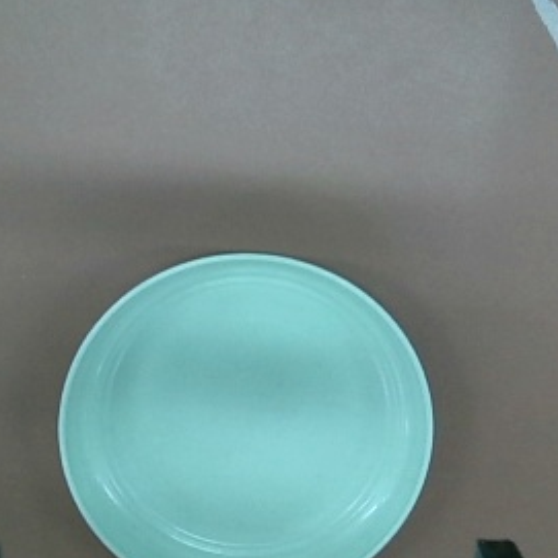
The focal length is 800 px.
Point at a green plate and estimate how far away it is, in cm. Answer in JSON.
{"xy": [246, 406], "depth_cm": 44.3}
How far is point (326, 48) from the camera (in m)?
0.41
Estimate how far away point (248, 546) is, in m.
0.46
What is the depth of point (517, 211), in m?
0.43
